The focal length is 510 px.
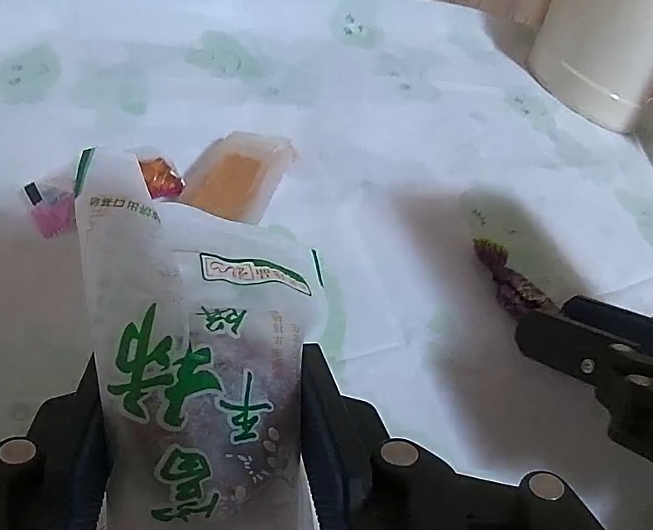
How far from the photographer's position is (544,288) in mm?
234

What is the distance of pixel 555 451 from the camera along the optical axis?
17.8 centimetres

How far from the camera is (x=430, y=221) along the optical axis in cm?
24.4

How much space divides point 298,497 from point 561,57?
0.411 m

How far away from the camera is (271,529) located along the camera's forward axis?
102mm

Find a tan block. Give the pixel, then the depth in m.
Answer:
(237, 179), 0.209 m

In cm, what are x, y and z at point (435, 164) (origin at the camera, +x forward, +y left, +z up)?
(27.5, -6.2, 5.4)

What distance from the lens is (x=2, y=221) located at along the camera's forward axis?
179 millimetres

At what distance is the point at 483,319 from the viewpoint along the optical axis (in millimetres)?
211

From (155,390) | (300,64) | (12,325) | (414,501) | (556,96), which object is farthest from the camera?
(556,96)

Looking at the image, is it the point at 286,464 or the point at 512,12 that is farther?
the point at 512,12

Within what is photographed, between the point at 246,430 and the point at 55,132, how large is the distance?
0.195 metres

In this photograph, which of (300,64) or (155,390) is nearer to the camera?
(155,390)

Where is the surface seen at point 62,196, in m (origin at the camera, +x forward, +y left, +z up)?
(0.186, 0.107, 0.027)

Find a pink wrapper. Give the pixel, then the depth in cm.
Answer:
(54, 217), 18.3 cm

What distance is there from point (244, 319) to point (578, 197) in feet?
0.885

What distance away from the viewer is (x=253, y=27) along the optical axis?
33.3cm

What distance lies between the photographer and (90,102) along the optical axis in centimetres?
24.1

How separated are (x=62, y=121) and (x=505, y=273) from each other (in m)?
0.229
